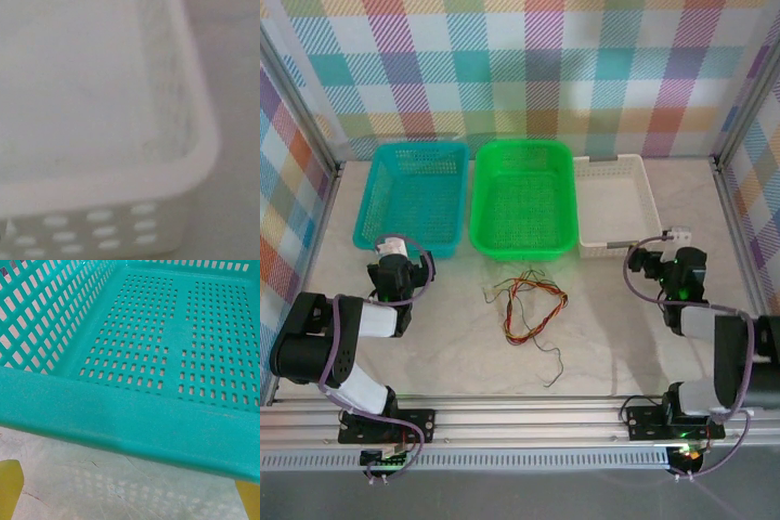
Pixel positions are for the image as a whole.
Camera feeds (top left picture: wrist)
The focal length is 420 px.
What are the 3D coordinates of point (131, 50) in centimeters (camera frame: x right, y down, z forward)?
(0.1, -4.9, 25.8)

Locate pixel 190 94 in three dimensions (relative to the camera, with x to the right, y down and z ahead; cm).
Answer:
(1.9, -1.1, 13.2)

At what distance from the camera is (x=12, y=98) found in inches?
9.48

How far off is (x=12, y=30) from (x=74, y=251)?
0.169 m

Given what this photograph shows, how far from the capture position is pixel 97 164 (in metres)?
0.212

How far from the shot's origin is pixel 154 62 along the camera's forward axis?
0.726ft

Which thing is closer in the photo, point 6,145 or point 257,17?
point 6,145

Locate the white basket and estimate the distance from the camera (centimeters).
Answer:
(188, 98), 13.6 centimeters

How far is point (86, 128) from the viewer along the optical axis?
22.6 centimetres

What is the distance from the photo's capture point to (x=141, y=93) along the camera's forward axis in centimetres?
23.7

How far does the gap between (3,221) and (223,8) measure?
0.223m

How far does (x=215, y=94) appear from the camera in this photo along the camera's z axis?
0.238 m

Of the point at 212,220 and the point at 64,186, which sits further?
the point at 212,220

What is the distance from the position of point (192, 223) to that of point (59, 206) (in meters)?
0.096

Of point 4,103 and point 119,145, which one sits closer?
point 119,145

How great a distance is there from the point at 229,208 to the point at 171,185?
94 millimetres

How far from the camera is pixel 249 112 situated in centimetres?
23.0

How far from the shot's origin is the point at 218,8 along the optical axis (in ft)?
0.926
